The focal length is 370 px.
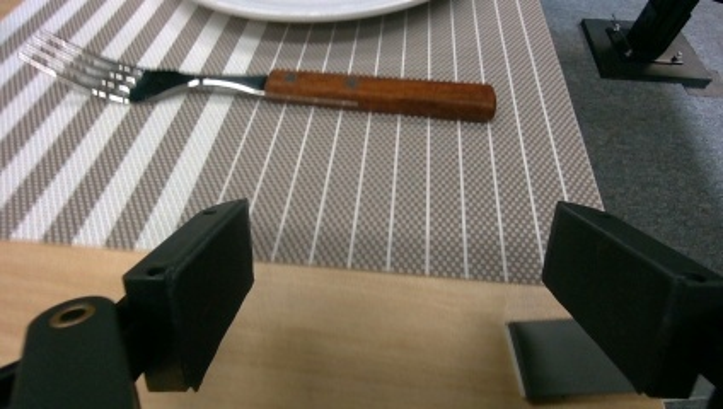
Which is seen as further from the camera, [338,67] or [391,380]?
[338,67]

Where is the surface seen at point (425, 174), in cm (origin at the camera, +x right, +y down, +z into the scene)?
(2.4, -1.1, 13.9)

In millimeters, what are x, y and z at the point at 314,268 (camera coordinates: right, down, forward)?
(-15, 21, 119)

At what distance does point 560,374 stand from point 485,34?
16.2 cm

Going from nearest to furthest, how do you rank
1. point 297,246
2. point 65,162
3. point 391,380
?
point 391,380, point 297,246, point 65,162

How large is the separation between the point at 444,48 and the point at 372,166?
0.084 metres

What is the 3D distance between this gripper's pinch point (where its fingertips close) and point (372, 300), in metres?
0.023

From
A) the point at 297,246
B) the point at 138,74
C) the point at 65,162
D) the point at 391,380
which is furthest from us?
the point at 138,74

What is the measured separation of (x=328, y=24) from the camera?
0.198 meters

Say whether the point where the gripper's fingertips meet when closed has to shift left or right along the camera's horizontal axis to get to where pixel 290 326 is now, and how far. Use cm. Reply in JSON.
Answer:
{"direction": "left", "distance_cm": 2.9}

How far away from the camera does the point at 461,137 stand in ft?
0.491

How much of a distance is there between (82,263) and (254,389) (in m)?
0.073

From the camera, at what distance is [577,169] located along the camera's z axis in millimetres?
139

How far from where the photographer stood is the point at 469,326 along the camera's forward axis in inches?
4.23

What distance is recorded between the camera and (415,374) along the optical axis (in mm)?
100

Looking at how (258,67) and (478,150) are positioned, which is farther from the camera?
(258,67)

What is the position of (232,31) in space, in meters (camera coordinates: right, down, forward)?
(-0.068, -0.091, 0.195)

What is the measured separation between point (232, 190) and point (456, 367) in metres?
0.096

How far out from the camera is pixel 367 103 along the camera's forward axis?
156 millimetres

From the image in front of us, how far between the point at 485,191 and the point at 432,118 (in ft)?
0.135

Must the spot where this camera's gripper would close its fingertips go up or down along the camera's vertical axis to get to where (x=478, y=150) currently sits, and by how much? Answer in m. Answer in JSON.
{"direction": "up", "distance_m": 0.028}

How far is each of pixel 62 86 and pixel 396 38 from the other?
16.2 centimetres

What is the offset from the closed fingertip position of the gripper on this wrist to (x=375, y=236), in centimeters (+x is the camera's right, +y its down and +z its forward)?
(-0.4, 0.4, 1.3)

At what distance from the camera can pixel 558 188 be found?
135 mm

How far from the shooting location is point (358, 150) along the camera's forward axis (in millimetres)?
146

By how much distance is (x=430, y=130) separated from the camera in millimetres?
152

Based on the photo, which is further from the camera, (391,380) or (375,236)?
(375,236)
